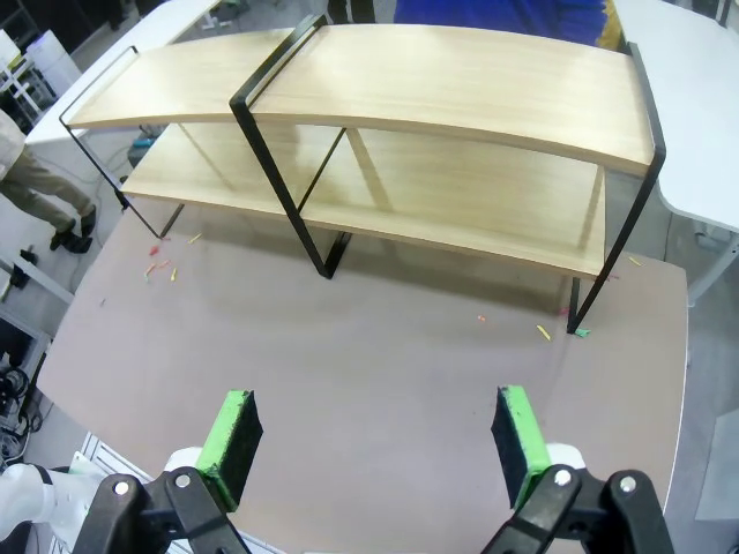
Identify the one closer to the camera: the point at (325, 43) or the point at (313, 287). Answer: The point at (325, 43)
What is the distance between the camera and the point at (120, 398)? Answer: 65.4 centimeters
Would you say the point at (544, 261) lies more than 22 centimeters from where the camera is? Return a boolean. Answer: True
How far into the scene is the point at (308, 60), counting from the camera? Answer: 43.6 centimeters
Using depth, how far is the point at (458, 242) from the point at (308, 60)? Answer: 28.2 centimeters
